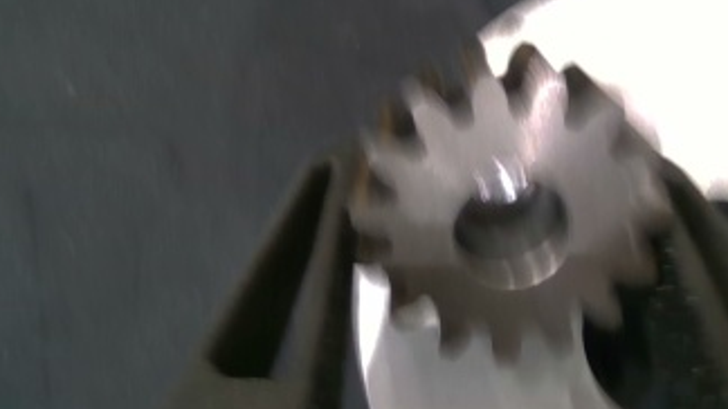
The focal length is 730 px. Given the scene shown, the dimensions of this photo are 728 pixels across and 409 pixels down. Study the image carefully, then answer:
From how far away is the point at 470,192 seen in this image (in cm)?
9.9

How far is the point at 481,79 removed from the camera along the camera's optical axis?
9.7cm

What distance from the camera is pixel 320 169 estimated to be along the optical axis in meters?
0.108

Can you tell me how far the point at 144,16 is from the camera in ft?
0.515

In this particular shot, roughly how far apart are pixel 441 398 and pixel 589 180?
0.066 meters

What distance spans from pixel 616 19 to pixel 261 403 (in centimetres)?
10.6

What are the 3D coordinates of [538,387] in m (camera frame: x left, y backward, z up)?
(-0.035, -0.143, -0.036)

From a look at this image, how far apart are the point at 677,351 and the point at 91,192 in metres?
0.122

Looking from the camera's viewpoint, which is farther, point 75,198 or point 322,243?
point 75,198

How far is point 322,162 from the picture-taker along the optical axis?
0.362 ft

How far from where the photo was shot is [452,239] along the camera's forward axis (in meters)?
0.099

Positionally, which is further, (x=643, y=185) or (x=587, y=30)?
(x=587, y=30)

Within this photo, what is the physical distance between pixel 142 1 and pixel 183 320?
0.222 feet

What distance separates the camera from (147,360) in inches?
6.31

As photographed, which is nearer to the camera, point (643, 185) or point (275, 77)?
point (643, 185)

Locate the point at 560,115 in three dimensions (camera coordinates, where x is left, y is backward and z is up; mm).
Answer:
(-27, -97, 12)

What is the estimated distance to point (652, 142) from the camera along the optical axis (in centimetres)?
10.0

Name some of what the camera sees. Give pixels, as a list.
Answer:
- smaller gear (504,212)
